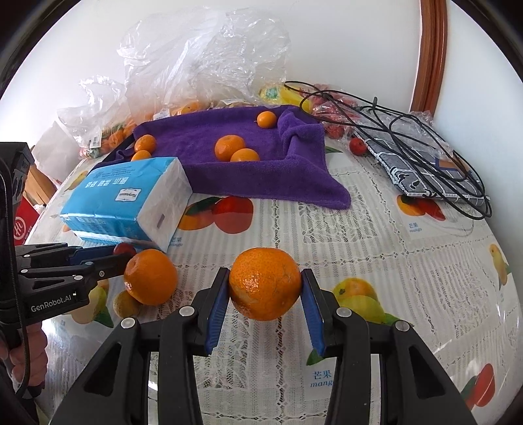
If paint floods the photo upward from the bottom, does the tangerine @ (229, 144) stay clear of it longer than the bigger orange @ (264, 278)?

yes

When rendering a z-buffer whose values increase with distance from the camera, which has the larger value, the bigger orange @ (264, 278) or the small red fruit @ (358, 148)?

the small red fruit

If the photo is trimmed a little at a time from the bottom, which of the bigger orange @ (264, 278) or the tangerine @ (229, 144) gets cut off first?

the bigger orange

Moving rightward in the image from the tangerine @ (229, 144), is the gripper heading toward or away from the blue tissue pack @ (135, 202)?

away from

